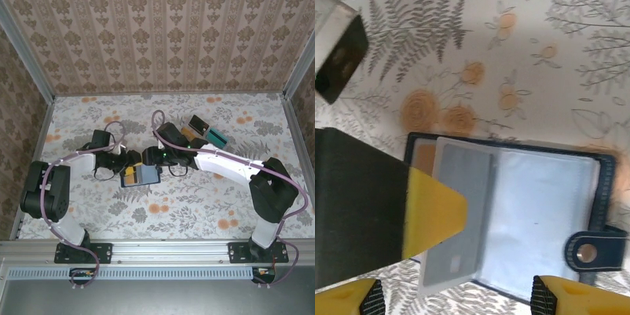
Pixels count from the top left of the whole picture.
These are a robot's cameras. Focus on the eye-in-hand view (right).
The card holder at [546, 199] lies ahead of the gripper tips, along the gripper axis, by 0.098 m.
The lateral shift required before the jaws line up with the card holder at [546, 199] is 0.058 m right.
